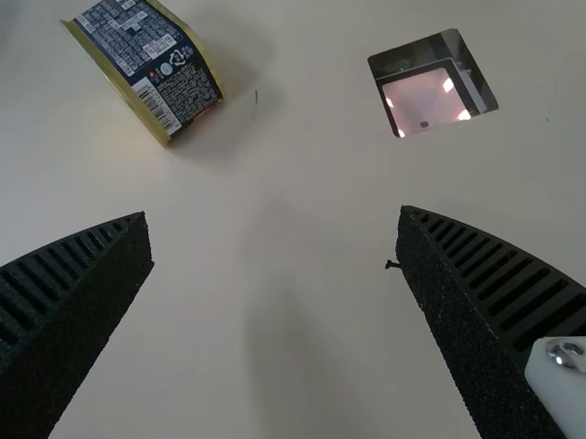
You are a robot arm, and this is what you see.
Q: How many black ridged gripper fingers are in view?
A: There are two black ridged gripper fingers in view.
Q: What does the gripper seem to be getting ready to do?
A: It seems to be getting ready to pick up an item from the pale surface.
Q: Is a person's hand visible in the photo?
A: No, there is no person's hand in the photo.
Q: Does point (169, 198) lie farther from the camera than point (237, 282)? (Y/N)
A: Y
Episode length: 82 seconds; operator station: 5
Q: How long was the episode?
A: The episode was 82 seconds long.
